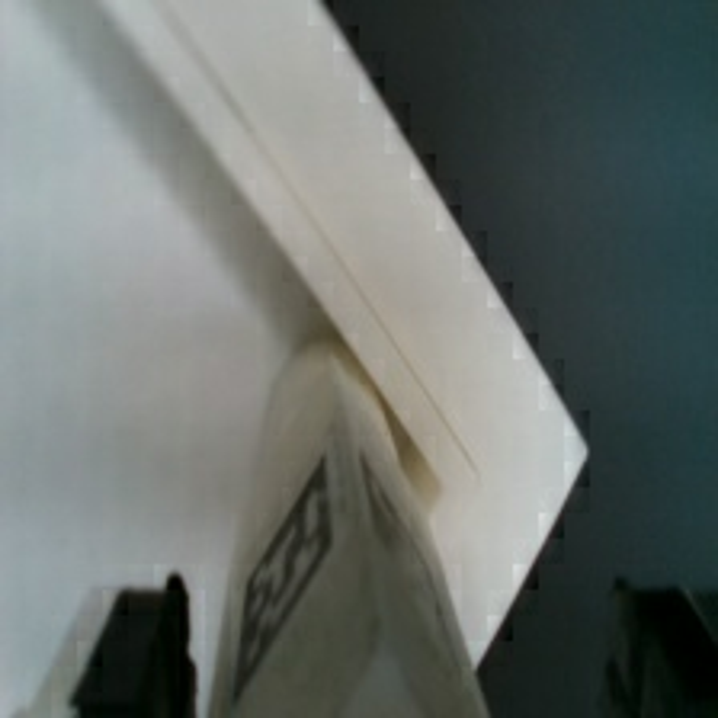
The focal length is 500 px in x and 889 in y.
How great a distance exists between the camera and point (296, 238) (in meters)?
0.107

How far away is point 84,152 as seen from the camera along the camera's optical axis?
4.81 inches

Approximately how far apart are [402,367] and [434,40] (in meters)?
0.052

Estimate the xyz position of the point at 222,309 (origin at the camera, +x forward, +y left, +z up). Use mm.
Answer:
(132, 37, 6)

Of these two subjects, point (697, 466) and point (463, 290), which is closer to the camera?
point (463, 290)

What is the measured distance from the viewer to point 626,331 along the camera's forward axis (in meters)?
0.152

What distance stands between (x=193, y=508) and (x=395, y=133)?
3.14 inches

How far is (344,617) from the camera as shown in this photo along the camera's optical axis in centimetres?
6.1

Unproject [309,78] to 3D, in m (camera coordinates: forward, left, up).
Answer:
(0.103, 0.011, 0.031)

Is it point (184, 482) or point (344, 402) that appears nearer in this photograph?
point (344, 402)

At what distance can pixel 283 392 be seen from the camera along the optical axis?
0.417 feet

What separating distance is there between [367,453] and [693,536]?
13.3 centimetres

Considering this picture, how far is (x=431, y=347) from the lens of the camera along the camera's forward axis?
11.5cm

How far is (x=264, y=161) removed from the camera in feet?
0.340

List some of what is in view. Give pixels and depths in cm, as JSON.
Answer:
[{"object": "leg", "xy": [338, 530], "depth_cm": 7.3}]

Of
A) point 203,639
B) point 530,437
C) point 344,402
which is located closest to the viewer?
point 344,402

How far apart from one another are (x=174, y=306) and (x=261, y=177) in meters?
0.040

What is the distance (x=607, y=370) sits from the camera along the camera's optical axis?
0.153m
